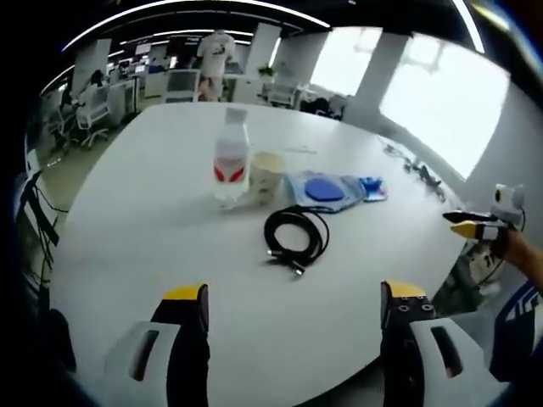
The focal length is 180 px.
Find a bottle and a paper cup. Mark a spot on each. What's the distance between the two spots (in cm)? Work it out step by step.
Bottle: pixel (231, 163), depth ~ 24.6 cm
Paper cup: pixel (263, 170), depth ~ 28.8 cm
Offset across the image ~ 4.2 cm
Depth offset = 28.8 - 24.6 = 4.2 cm
Straight-line distance = sqrt(offset across the image**2 + depth offset**2) = sqrt(4.2**2 + 4.2**2) = 5.9 cm
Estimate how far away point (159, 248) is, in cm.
21.7
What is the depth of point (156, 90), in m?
2.052
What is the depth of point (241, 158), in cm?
25.1
